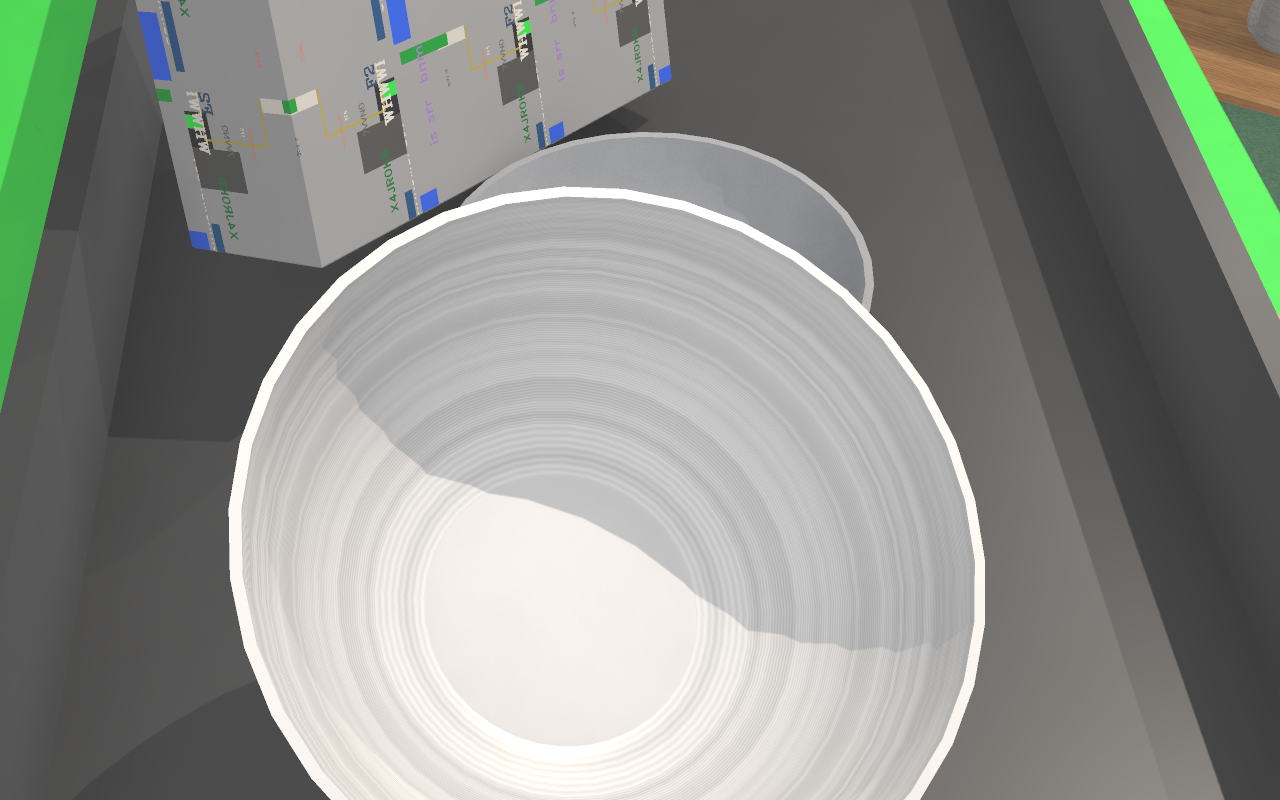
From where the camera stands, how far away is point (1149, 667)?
1.910 feet

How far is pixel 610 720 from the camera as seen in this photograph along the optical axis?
0.525 metres

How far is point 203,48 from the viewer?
59.8 cm

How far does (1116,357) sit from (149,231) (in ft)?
1.227

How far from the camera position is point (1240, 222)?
2.454 feet

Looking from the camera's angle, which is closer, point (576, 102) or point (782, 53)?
point (576, 102)

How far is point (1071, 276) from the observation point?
28.12 inches

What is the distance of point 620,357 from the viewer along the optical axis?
0.544m

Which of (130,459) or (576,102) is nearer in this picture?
(130,459)

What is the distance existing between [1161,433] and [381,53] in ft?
0.998

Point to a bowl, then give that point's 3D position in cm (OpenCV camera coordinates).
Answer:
(603, 520), at (-1.1, 3.6, 54.6)

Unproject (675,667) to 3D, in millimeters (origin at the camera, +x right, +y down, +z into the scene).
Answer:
(10, 78, 536)

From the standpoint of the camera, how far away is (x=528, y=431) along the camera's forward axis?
0.546 metres

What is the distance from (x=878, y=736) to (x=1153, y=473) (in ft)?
0.641

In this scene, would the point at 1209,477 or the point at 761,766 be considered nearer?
the point at 761,766

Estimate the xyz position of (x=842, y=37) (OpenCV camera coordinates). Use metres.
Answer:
(0.091, -0.163, 0.825)

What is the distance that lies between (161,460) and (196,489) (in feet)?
0.063

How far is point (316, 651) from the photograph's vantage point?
486mm
